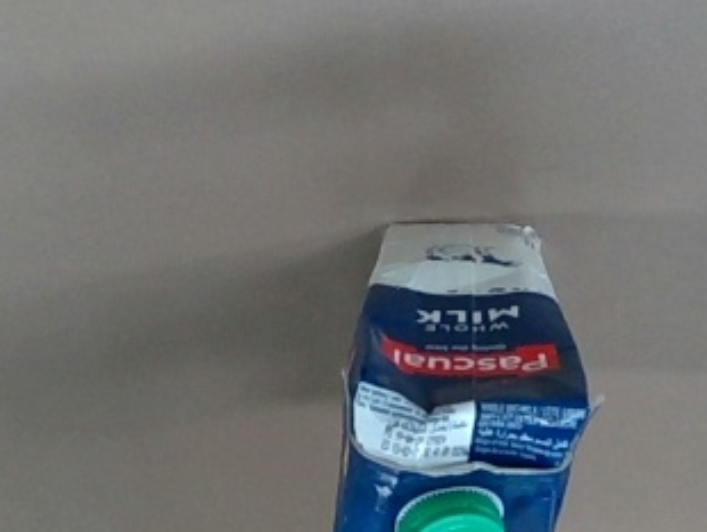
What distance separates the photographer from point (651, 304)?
434 mm

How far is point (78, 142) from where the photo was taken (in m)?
0.45

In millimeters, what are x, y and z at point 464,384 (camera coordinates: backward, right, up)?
(-259, 33, -35)

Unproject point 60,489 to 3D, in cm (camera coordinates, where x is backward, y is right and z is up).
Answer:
(-51.8, -17.3, -13.3)

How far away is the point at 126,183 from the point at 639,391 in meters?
0.28

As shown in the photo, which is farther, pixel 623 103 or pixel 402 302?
pixel 623 103

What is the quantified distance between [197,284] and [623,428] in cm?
23.6

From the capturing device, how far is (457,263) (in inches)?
14.00

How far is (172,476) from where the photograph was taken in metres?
0.50

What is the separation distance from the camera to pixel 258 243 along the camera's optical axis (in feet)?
1.48

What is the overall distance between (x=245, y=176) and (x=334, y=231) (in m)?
0.05

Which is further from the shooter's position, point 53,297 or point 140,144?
point 53,297

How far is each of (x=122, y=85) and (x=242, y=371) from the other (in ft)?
0.52

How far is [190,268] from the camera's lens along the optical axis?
461 mm

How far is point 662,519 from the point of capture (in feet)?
1.55

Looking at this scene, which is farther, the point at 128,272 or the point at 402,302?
the point at 128,272

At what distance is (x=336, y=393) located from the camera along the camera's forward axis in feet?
1.55

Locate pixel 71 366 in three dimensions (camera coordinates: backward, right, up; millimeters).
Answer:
(-489, -156, -56)

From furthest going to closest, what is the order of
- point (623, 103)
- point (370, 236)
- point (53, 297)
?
point (53, 297), point (370, 236), point (623, 103)

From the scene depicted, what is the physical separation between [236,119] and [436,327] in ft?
0.59

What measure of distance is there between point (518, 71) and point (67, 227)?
0.24m

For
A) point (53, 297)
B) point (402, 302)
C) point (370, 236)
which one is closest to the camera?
point (402, 302)

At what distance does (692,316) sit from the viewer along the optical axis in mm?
433
